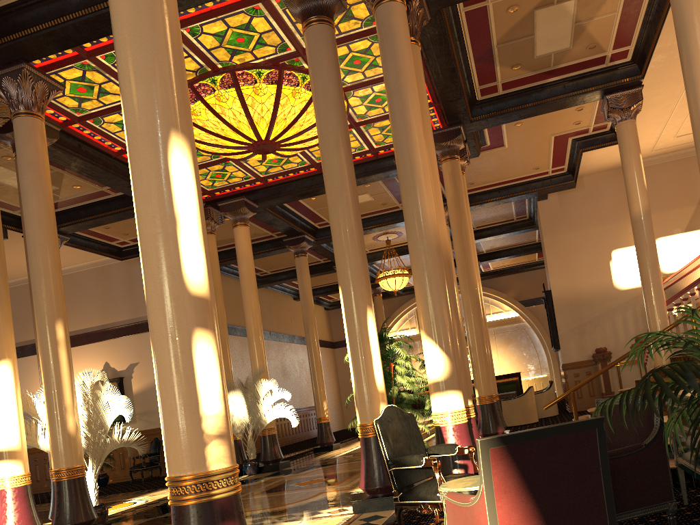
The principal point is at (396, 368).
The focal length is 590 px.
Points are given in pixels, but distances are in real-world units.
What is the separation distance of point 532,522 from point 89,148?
34.4ft

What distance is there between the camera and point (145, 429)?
1647cm

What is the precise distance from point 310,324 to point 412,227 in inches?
401

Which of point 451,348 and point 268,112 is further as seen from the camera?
point 268,112

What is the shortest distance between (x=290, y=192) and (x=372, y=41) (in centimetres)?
509

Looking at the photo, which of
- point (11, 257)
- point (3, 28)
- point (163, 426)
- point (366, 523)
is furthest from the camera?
point (11, 257)

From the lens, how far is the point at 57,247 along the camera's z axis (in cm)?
750

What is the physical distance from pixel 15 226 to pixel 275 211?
549 centimetres

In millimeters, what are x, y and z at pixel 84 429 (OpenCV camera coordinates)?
(-4151, 816, 7918)

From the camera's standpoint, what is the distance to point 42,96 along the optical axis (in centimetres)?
755

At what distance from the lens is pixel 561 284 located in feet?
53.4

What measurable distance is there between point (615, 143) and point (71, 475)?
40.1 feet

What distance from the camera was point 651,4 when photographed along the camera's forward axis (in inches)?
336

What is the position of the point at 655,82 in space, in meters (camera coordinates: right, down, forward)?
(4.85, -5.45, 11.33)

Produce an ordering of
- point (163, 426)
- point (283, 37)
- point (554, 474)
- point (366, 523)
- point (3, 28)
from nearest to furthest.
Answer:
point (554, 474) < point (163, 426) < point (366, 523) < point (3, 28) < point (283, 37)

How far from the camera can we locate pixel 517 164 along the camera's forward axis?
1421cm

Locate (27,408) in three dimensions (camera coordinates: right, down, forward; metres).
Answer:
(-4.88, 0.53, 7.86)

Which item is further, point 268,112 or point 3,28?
point 268,112

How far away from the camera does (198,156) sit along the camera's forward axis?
36.5 ft

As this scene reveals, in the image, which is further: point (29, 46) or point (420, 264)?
point (29, 46)

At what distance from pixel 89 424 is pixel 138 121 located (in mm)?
5931

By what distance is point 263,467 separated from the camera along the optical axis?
12525mm

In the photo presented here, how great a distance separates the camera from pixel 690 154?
15.4 m
